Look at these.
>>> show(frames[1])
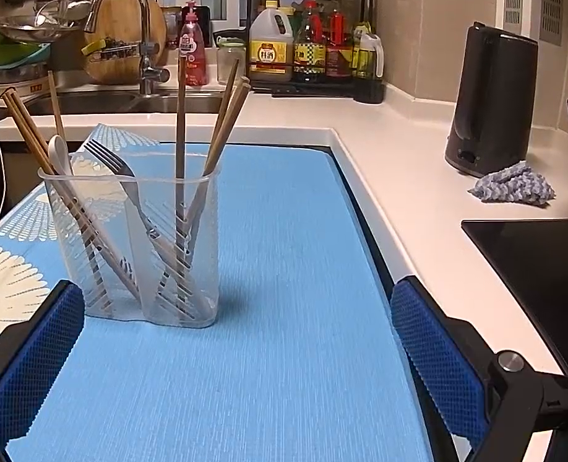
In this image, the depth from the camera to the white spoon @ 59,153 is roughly 270 mm.
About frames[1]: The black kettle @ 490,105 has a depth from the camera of 510 mm.
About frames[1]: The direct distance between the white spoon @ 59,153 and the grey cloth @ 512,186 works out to 579 mm.
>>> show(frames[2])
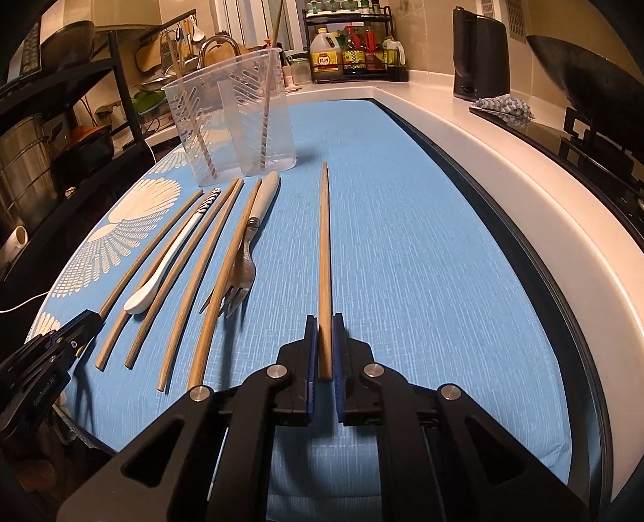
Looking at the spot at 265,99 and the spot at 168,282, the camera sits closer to the spot at 168,282.
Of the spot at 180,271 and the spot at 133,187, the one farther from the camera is the spot at 133,187.
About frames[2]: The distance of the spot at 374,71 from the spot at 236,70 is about 972 mm.
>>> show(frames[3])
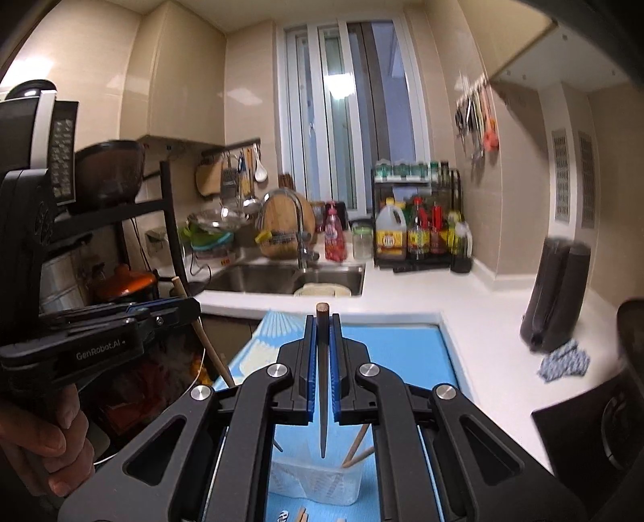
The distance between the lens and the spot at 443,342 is 556 mm.
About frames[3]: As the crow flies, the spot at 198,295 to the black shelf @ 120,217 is 448 mm.
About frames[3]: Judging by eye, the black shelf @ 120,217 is 485 mm from the camera.
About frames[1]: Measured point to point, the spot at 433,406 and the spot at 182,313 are 236 mm apart.
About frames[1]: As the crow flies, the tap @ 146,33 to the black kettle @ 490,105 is 1001 mm.
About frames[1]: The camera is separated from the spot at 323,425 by 264 mm.
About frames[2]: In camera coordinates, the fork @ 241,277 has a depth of 161 mm.
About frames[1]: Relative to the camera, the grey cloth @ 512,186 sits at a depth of 496 mm.
